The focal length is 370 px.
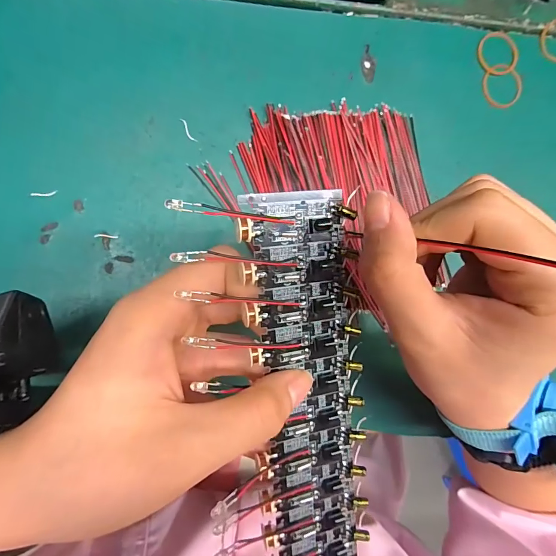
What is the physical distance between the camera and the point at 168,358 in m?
0.122

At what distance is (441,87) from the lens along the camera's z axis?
0.912ft

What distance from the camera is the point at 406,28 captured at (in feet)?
0.897

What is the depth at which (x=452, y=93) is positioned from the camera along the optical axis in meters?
0.280

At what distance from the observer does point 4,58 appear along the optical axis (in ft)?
0.747

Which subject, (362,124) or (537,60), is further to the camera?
(537,60)

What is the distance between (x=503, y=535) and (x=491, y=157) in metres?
0.257

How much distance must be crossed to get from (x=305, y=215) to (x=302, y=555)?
0.145 meters

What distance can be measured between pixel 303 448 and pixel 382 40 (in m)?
0.276

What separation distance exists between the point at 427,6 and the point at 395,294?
260mm

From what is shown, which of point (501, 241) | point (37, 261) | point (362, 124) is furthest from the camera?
point (362, 124)

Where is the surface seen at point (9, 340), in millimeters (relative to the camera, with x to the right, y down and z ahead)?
(-89, 21, 121)

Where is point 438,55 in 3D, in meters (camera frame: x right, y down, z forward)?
(0.118, -0.164, 0.278)

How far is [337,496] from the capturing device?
0.163 metres

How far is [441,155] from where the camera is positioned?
0.280 metres

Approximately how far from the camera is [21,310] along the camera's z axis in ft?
0.425

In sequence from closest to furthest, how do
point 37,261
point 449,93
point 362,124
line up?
point 37,261 < point 362,124 < point 449,93

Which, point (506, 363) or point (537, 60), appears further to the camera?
point (537, 60)

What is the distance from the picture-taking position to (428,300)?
128 mm

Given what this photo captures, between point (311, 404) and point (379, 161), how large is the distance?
0.578 ft

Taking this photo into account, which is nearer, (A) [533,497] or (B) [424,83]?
(A) [533,497]

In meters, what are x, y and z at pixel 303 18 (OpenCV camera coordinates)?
(0.018, -0.184, 0.263)

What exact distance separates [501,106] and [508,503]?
27.9 centimetres
